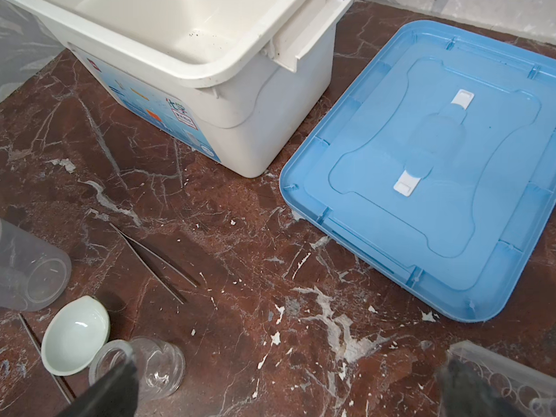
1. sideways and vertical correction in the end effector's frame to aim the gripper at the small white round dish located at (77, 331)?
Go 20.5 centimetres left and 15.9 centimetres down.
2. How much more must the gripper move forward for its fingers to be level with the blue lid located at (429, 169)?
Looks like 25.5 centimetres.
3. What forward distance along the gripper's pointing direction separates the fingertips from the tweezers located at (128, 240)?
24.2 centimetres in the pointing direction.
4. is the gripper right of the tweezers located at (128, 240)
yes
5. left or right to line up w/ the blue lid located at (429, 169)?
Easy: right.
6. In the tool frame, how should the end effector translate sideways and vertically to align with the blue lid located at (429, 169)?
Move 16.6 centimetres right and 3.6 centimetres down.
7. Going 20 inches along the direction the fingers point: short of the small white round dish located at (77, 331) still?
no
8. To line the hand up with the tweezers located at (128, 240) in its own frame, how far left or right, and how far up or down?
The gripper should go 18.3 centimetres left and 11.4 centimetres down.
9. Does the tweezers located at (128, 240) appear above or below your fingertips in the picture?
The tweezers located at (128, 240) appears above the fingertips in the picture.
